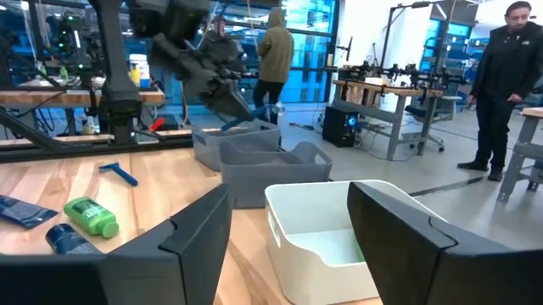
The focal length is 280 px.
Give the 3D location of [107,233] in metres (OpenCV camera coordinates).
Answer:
(-0.218, 0.108, 0.365)

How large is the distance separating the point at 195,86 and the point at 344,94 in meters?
3.07

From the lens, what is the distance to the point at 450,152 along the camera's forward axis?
10.929 feet

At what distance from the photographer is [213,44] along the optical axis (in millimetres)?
452

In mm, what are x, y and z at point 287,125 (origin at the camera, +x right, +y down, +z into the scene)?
(235, -381, 3906)

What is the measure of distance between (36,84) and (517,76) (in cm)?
348.6

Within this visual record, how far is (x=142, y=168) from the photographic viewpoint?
0.60 m

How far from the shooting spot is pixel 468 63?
4348 mm

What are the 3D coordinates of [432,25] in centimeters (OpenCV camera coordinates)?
(237.0, -186.2, 400.1)

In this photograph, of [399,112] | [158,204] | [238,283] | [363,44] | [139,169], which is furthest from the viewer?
[363,44]

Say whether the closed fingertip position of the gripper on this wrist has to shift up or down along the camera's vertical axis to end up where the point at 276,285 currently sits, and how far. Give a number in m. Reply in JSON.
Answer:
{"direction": "down", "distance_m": 0.133}

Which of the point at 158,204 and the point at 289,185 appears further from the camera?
the point at 158,204

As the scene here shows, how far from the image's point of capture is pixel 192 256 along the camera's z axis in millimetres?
64

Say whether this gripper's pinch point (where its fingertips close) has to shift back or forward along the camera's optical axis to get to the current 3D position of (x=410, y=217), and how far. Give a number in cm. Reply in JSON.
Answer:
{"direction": "back", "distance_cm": 3.5}

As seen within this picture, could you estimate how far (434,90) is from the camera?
2.72 metres

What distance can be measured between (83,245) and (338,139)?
10.114 ft

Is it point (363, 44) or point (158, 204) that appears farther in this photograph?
point (363, 44)

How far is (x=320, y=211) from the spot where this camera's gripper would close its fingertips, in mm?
305

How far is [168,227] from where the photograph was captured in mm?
69

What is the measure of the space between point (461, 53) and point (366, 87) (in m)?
2.82

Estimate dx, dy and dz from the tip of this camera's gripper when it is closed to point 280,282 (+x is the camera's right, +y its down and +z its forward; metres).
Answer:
(0.000, 0.126, 0.197)

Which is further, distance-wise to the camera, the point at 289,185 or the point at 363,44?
the point at 363,44

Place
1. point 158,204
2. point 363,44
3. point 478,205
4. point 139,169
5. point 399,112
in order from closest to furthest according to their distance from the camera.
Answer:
point 158,204, point 139,169, point 478,205, point 399,112, point 363,44

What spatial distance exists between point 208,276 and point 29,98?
1785mm

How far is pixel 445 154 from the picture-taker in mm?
3281

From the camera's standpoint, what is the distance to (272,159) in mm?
623

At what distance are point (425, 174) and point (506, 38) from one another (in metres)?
1.30
